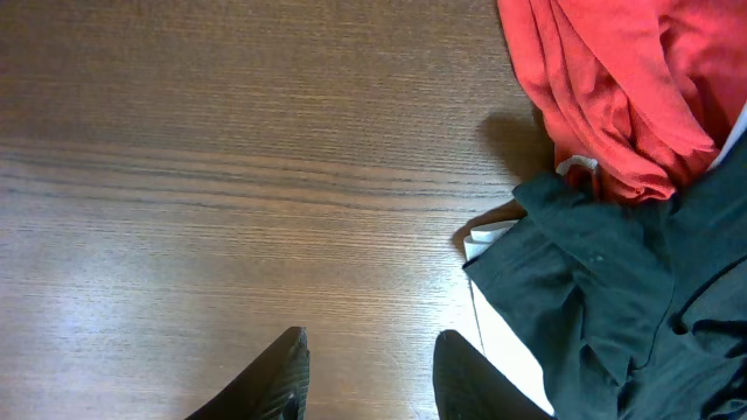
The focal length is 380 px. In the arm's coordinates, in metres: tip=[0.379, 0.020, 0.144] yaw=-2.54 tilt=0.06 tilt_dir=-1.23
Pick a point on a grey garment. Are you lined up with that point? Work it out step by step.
Grey garment: pixel (611, 280)
Going straight down, the gripper lands at: (367, 174)
Error right in the image ≈ 0.141 m
Error up in the image ≈ -0.049 m
Image right, in the arm's axes = (cos(yaw), sin(yaw)) = (cos(-2.54), sin(-2.54)) = (-0.824, -0.566)
Image up, in the arm's axes = (-sin(yaw), cos(yaw)) = (0.566, -0.824)
Move = error right · image right + error up · image up = 0.141 · (-0.824, -0.566) + (-0.049) · (0.566, -0.824) = (-0.144, -0.039) m
Goal = tip + move = (0.379, 0.020) + (-0.144, -0.039) = (0.235, -0.019) m
Length of the move = √((-0.144)² + (-0.039)²) = 0.149 m
Lined up (within 0.02 m)? 0.149 ≥ 0.02, so no
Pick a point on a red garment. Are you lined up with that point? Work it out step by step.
Red garment: pixel (632, 64)
Going straight down, the gripper lands at: (367, 174)
Error right in the image ≈ 0.133 m
Error up in the image ≈ 0.066 m
Image right, in the arm's axes = (cos(yaw), sin(yaw)) = (cos(-2.54), sin(-2.54)) = (-0.824, -0.566)
Image up, in the arm's axes = (-sin(yaw), cos(yaw)) = (0.566, -0.824)
Move = error right · image right + error up · image up = 0.133 · (-0.824, -0.566) + 0.066 · (0.566, -0.824) = (-0.072, -0.130) m
Goal = tip + move = (0.379, 0.020) + (-0.072, -0.130) = (0.307, -0.110) m
Length of the move = √((-0.072)² + (-0.130)²) = 0.149 m
Lined up (within 0.02 m)? 0.149 ≥ 0.02, so no
